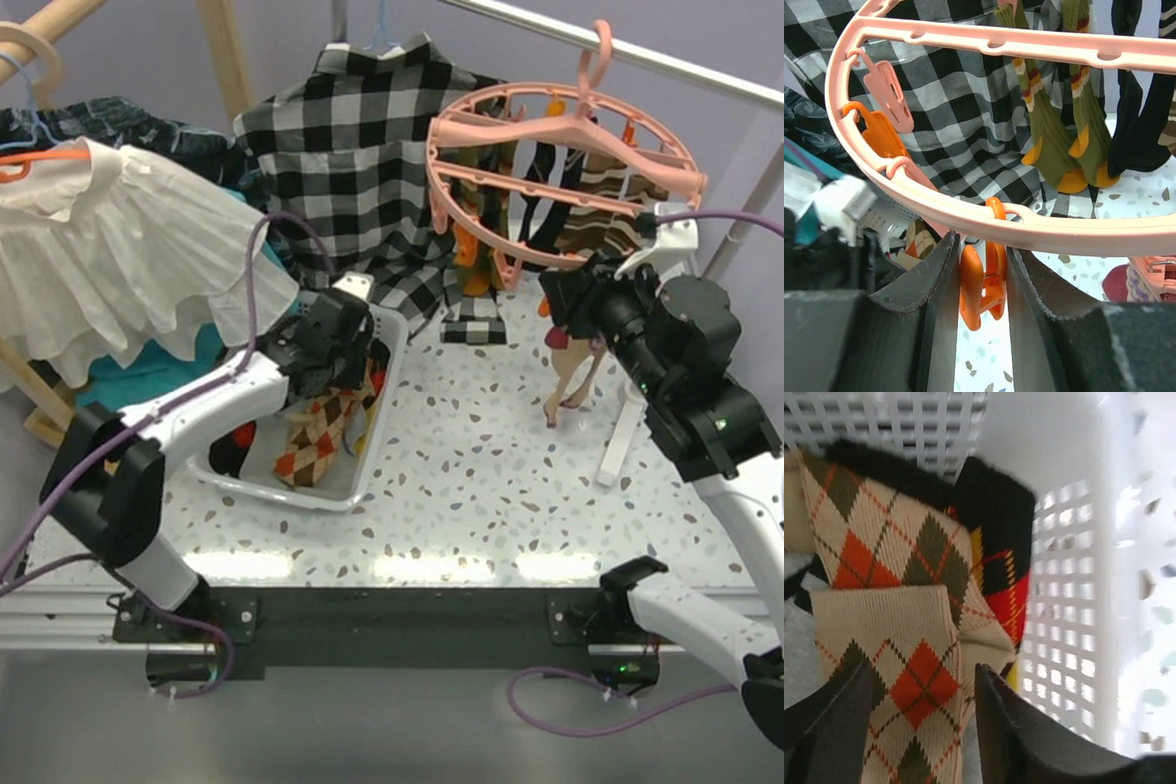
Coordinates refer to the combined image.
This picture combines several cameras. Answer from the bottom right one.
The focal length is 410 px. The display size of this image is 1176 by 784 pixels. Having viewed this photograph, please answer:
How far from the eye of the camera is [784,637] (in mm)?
213

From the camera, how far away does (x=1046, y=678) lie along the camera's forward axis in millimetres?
204

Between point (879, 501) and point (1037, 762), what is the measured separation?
15.2 cm

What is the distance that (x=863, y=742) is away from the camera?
12.4cm

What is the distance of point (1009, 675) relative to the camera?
0.222m

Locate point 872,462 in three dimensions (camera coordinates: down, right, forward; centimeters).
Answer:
(-6.0, -5.1, 19.4)

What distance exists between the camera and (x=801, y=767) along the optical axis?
66 mm

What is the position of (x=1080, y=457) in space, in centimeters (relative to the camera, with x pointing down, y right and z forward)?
(-5.1, 3.8, 16.4)

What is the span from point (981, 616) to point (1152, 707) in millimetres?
144

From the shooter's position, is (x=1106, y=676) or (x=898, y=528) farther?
(x=898, y=528)

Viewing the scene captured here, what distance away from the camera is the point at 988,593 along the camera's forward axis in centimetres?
19.9

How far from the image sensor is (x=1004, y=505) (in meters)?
0.189

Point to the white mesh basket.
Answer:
[864, 409]

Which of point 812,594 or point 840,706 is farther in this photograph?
point 812,594

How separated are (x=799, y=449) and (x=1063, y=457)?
0.123 meters

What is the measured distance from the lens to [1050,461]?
0.180 metres
